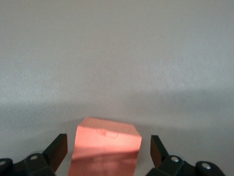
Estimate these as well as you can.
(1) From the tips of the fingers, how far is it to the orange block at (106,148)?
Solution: 1.6 in
